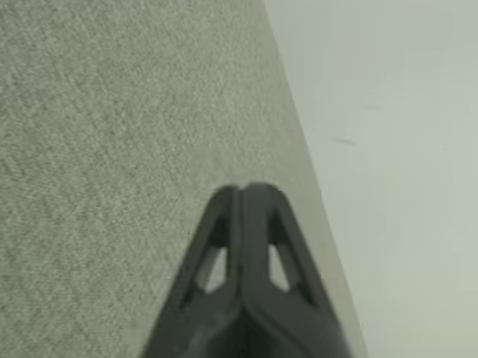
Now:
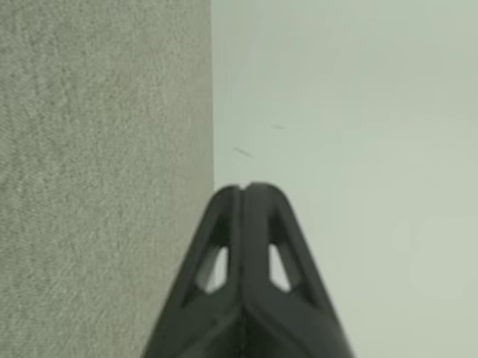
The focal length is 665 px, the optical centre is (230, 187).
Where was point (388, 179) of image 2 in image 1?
out of view
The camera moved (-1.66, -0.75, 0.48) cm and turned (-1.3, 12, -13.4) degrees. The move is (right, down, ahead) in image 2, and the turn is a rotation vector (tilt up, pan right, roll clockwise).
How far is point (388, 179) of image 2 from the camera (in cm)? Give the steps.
Same point in image 1: out of view, so can't triangulate
Estimated depth ≈ 48.2 cm
